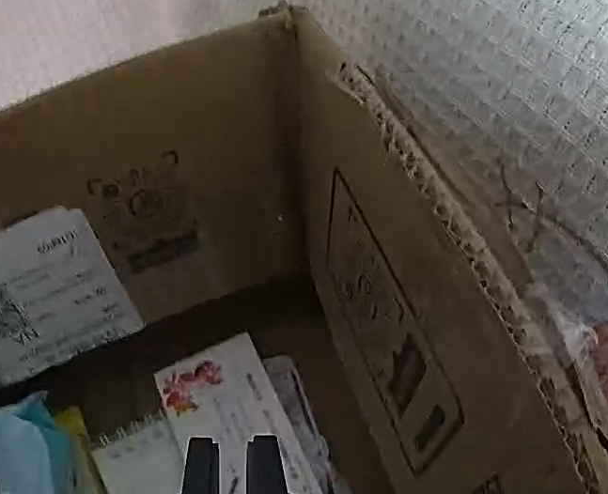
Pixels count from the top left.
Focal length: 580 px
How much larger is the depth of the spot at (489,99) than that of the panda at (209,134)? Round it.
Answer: The camera can't see the panda from here.
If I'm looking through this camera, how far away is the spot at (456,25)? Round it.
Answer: From where the picture was taken, the spot at (456,25) is about 7 in away.
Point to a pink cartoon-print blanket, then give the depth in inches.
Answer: I can't answer that: there isn't a pink cartoon-print blanket in the photo.
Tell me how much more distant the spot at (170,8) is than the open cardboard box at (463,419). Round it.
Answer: The extra depth of the spot at (170,8) over the open cardboard box at (463,419) is 10 in.
